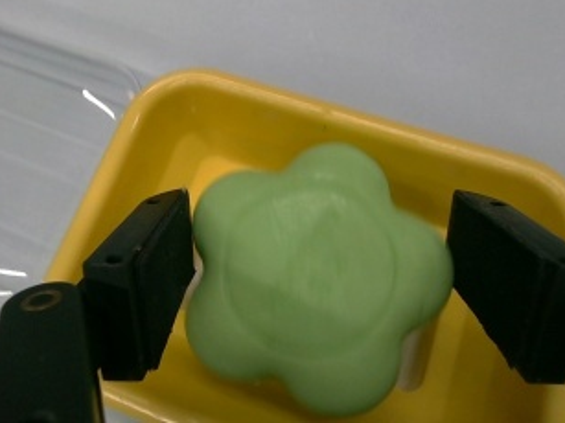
Q: Compared to 30 millimetres, is the green flower-shaped soap at column 319, row 285 wider? Format: JSON
A: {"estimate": true}
Q: What's the range from the camera to the green flower-shaped soap at column 319, row 285 (millimeters)? Format: JSON
A: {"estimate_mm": 88}
